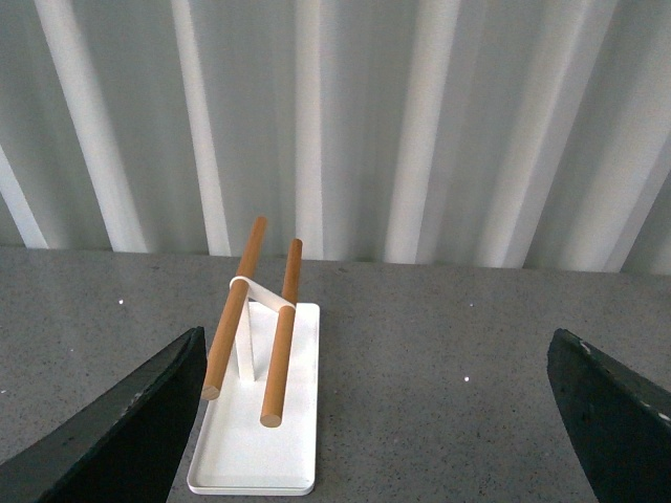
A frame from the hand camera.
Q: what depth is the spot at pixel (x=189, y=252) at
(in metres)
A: 0.730 m
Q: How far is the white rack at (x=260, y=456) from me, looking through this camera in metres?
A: 0.388 m
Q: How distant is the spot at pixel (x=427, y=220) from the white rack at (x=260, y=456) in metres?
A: 0.414 m
